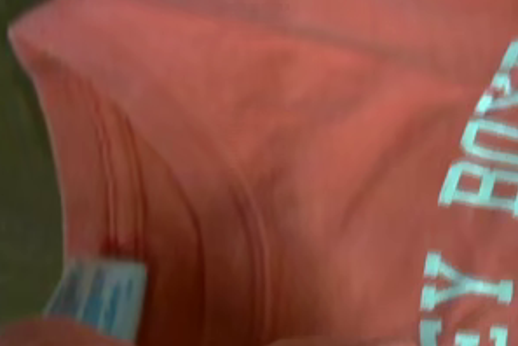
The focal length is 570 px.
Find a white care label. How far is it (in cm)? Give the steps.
Location: (102, 287)
Opposite edges: (62, 279), (142, 305)
Span in pixels = sqrt((142 - 62)^2 + (305 - 279)^2) = 84 px
Physical span ≈ 2.5 cm
Distance from the camera = focal length * physical span / span in pixels = 570 * 2.5 / 84 = 17.0 cm
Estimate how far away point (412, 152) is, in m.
0.231
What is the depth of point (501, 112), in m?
0.249
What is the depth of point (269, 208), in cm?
20.7
